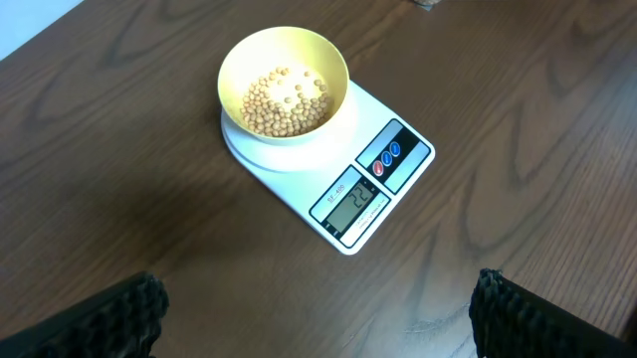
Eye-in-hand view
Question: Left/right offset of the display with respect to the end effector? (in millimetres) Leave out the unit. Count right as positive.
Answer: +30

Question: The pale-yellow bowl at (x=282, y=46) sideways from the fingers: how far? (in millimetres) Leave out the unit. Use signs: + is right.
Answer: -39

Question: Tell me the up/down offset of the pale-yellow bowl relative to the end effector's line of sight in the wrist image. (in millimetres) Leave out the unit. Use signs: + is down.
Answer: -50

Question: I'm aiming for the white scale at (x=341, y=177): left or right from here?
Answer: right

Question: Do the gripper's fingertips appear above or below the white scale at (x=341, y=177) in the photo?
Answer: below

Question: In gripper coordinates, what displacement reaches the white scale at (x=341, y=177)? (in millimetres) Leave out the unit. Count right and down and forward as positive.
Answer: [+22, +71, +226]

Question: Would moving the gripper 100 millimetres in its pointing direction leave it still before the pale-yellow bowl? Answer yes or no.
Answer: yes

